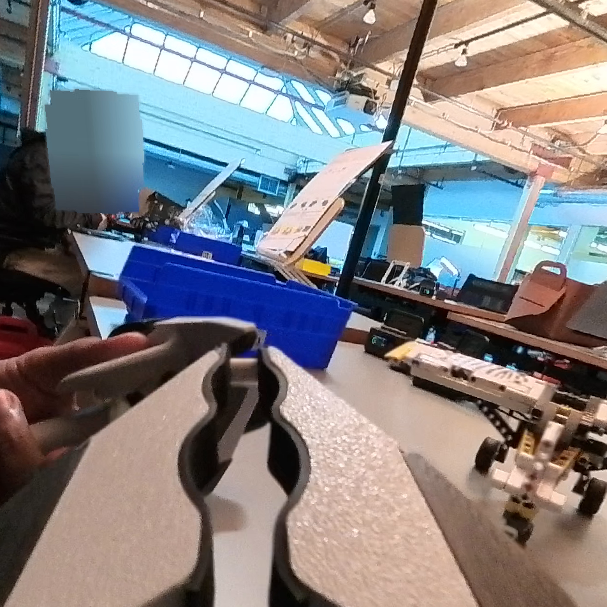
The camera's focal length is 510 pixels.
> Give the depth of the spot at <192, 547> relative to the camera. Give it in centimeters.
Around 6.9 cm
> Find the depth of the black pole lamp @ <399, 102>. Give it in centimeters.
Around 199.9 cm
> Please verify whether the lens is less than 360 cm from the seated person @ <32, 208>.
Yep
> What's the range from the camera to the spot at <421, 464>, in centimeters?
Around 9.1 cm
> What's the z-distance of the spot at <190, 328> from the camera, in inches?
Around 7.2 in
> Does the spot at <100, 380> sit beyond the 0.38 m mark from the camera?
Nope
